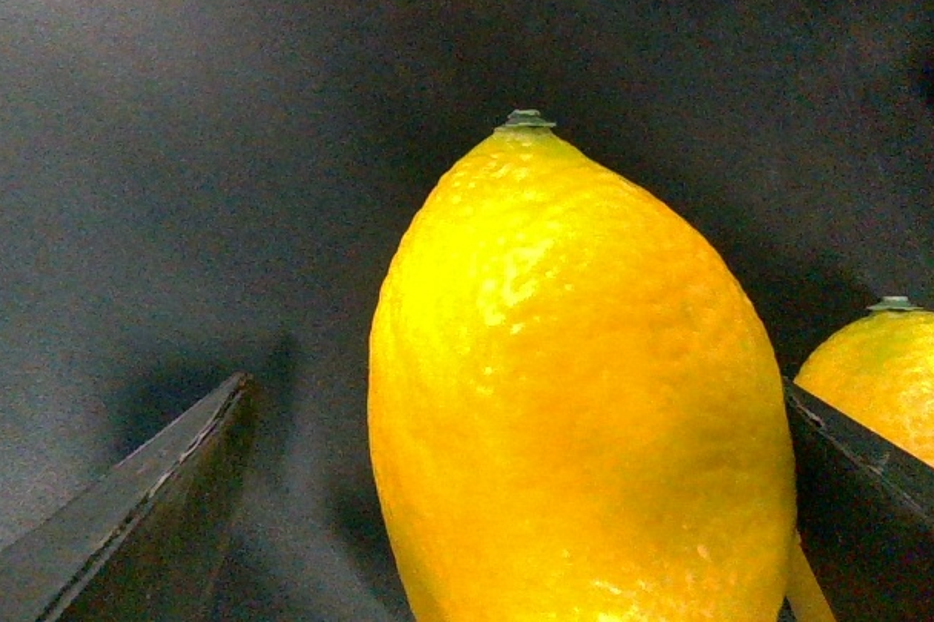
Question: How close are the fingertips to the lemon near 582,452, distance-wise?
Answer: 0.032 meters

